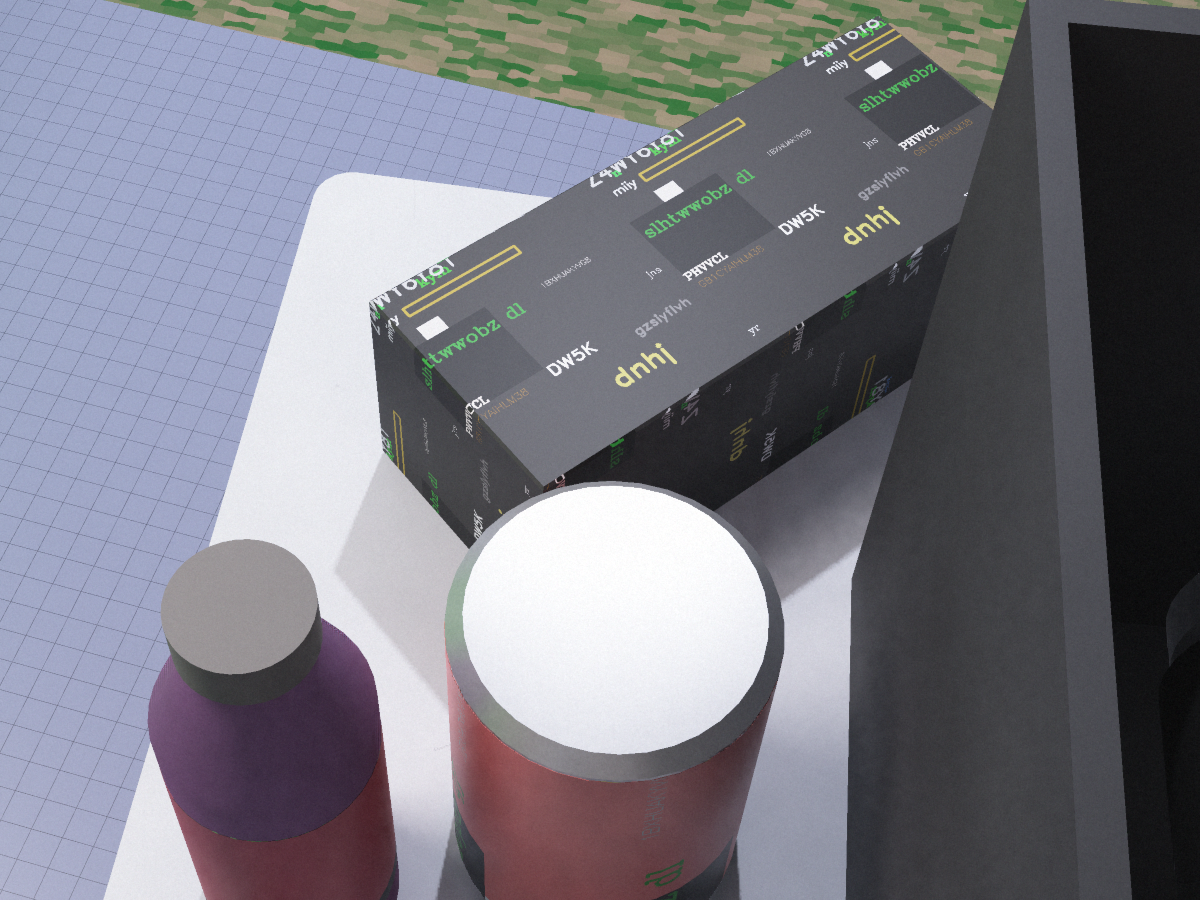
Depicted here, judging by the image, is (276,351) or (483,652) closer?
(483,652)

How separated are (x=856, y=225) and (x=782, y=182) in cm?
2.5

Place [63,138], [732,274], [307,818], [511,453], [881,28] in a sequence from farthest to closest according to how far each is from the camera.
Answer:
[63,138], [881,28], [732,274], [511,453], [307,818]

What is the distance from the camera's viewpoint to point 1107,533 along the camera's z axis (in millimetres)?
493

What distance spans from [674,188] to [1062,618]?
0.879ft

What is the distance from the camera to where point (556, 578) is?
406mm

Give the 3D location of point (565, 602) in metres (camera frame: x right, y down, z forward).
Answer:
(-0.007, 0.033, 0.403)

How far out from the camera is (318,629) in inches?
14.37

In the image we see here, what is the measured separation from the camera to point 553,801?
0.398 metres

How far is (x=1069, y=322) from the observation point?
0.311 m

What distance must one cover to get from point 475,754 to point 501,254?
0.510 ft

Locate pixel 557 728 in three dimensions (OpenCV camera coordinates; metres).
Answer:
(-0.009, 0.058, 0.386)

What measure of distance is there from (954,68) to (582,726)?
137.9cm

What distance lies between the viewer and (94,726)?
0.502m

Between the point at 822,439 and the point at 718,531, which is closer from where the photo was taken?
the point at 718,531

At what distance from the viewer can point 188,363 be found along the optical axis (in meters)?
0.571

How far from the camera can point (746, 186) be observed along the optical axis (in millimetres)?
525
